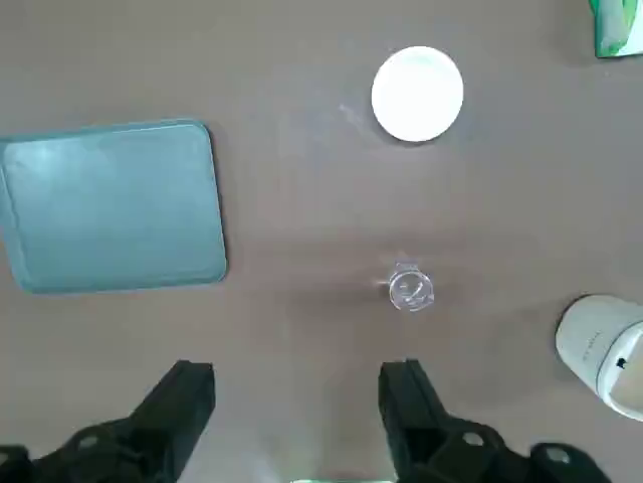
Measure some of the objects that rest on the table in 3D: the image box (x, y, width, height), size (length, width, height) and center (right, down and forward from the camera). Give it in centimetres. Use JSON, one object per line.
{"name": "white round lid", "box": [372, 46, 91, 96], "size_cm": [11.9, 11.6, 3.9], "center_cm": [12.7, -19.9, 53.3]}

